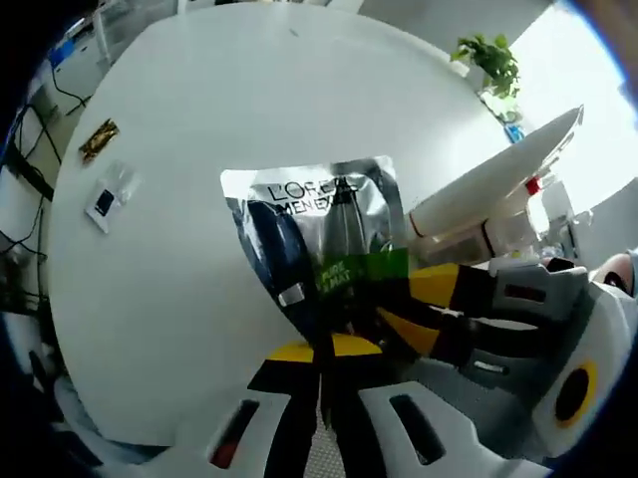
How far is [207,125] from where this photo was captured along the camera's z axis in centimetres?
17.0

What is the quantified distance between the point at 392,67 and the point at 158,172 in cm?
49.1

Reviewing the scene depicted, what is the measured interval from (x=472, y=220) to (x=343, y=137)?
0.155 meters

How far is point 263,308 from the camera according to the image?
13.9cm

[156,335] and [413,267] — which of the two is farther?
[413,267]

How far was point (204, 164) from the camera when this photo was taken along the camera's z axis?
6.21 inches

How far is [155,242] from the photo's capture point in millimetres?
127

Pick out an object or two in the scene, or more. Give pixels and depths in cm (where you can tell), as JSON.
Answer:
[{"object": "small gold sachet", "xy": [99, 140]}, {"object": "blue square", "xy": [109, 190]}, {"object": "long white package", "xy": [497, 179], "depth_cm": 8.2}, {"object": "white round table", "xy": [200, 90], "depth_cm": 18.2}, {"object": "potted plant", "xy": [491, 60]}]

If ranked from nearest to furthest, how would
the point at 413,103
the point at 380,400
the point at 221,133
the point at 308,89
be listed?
1. the point at 380,400
2. the point at 221,133
3. the point at 308,89
4. the point at 413,103

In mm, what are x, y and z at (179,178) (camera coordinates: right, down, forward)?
(-124, -52, 148)

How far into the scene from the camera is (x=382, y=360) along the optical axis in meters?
0.072

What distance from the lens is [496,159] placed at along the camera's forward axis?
79 mm

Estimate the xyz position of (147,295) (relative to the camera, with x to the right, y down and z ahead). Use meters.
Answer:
(-0.133, 0.043, 0.114)

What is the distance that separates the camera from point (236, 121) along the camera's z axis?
18.0cm

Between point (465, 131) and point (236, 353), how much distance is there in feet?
1.714

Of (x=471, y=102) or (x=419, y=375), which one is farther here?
(x=471, y=102)

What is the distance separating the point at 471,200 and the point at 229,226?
0.551ft

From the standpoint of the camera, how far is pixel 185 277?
0.423 feet
